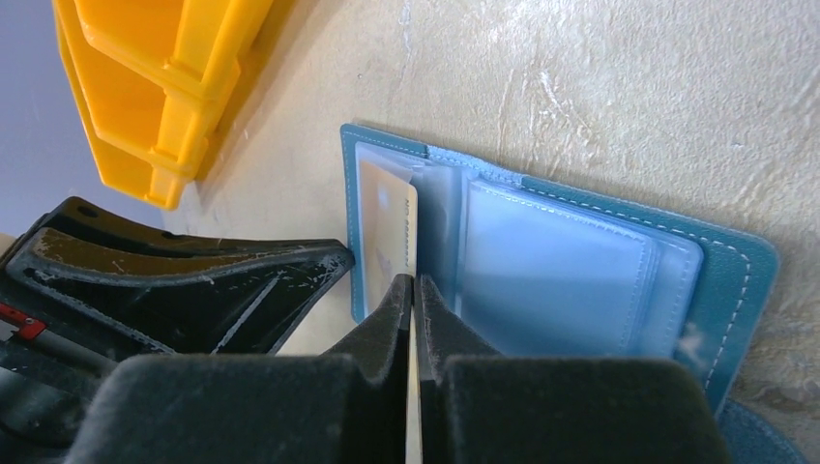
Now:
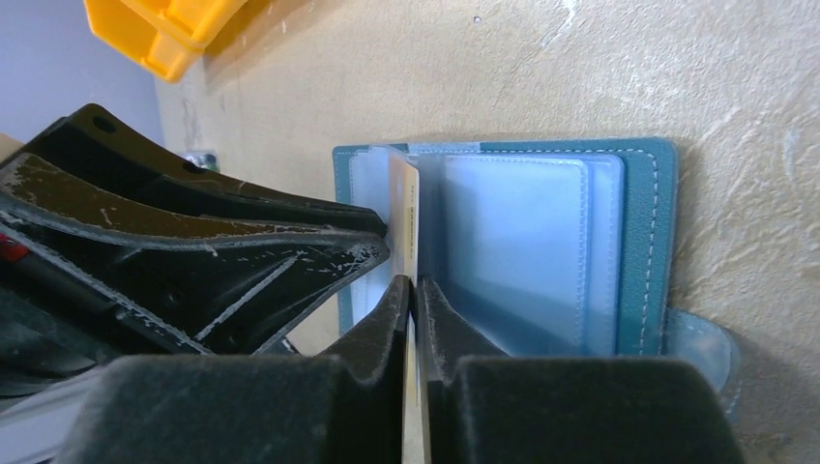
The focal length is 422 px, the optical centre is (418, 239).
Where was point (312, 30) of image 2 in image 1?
[265, 128]
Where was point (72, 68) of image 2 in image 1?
hidden
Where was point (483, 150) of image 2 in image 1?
moved
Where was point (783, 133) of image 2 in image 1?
[541, 74]
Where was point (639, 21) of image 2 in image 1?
[445, 38]
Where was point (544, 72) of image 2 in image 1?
[407, 94]
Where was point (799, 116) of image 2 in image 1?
[543, 60]
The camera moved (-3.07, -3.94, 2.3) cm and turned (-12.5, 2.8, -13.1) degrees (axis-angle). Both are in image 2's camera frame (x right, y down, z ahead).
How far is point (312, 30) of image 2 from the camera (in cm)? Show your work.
Match in image 1: (265, 128)
Lens distortion: small
With the camera's turn undone = (265, 128) rotated by (12.5, -2.8, 13.1) degrees = (269, -20)
Parallax in y = -20 - 30 = -50 px
Pixels from centre = -20 - 239 = -259 px
Depth = (focal length * move down - pixels from centre * move ahead) / parallax = (422 * (-3.94) - (-259) * 2.3) / (-50) = (-1662.68 - (-595.7)) / (-50) = -1066.98 / (-50) = 21.3 cm
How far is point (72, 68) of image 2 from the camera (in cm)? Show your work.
Match in image 1: hidden, so can't triangulate
Depth by eye ~ 57.3 cm
